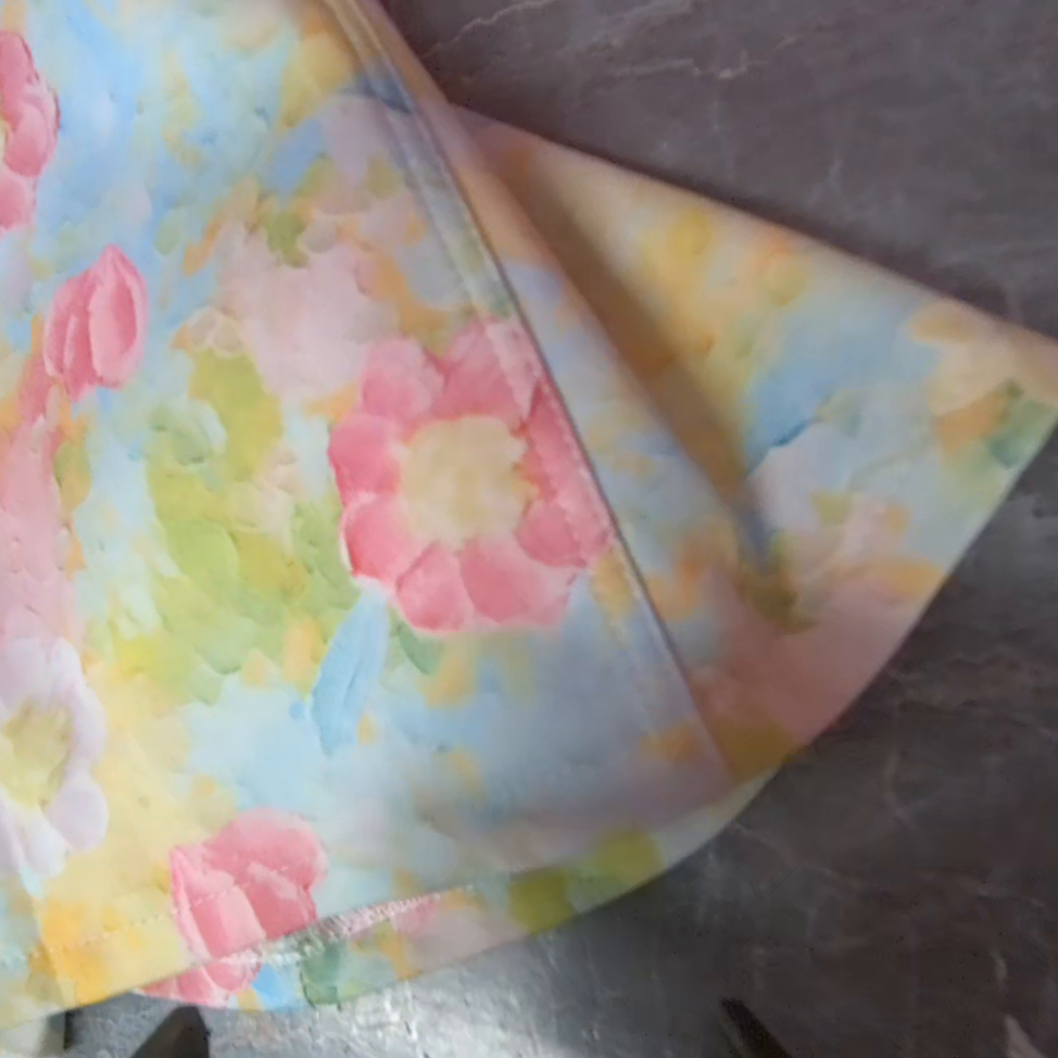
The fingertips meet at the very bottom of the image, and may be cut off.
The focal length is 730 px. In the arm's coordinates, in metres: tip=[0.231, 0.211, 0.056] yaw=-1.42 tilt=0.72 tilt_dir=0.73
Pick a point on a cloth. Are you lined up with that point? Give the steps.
Cloth: at (265, 511)
Spot straight below the gripper: (541, 952)
Error right in the picture ≈ -0.034 m
Error up in the picture ≈ 0.072 m
Picture right, in the arm's axes = (cos(yaw), sin(yaw)) = (cos(-1.42), sin(-1.42)) = (0.150, -0.989)
Picture up, in the arm's axes = (-sin(yaw), cos(yaw)) = (0.989, 0.150)
Move = error right · picture right + error up · picture up = -0.034 · (0.150, -0.989) + 0.072 · (0.989, 0.150) = (0.066, 0.044) m
New position = tip + move = (0.231, 0.211) + (0.066, 0.044) = (0.297, 0.255) m
Length of the move = √(0.066² + 0.044²) = 0.079 m
Lined up (within 0.02 m)? 0.079 ≥ 0.02, so no
